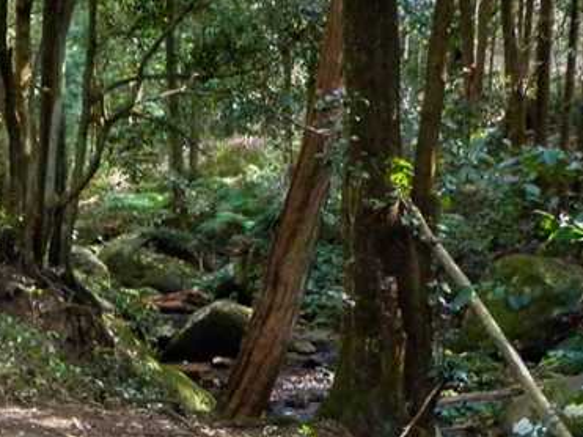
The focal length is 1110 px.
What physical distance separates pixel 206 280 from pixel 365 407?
11.2m

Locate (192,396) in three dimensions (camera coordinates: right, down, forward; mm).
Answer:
(-996, 1794, 11089)

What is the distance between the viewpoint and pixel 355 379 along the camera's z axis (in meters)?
7.54

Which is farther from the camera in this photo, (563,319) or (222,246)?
(222,246)

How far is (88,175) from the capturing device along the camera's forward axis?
464 inches

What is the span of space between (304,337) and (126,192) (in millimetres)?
10620

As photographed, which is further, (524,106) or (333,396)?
(524,106)

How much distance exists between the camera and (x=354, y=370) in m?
7.55

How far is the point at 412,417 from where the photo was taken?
750 cm

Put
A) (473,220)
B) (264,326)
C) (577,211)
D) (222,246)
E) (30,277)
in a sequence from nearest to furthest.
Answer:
(577,211)
(264,326)
(30,277)
(473,220)
(222,246)

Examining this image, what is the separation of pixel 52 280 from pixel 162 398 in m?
2.78

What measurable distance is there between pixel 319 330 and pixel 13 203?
5038 millimetres

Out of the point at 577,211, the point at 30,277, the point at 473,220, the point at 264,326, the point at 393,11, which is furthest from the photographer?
the point at 473,220

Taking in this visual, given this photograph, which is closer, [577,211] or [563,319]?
[577,211]

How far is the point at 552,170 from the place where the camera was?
17.1 ft

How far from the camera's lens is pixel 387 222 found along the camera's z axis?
24.1 ft

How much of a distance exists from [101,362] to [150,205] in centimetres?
1357

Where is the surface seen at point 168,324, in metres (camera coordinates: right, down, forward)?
(-1.75, 1.51, 15.72)

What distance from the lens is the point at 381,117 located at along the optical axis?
7282 mm

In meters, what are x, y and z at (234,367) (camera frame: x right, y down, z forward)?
(-0.47, 1.23, 9.11)

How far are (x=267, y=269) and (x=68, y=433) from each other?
2.23m

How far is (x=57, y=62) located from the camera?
12.6m

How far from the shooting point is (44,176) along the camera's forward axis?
40.7ft
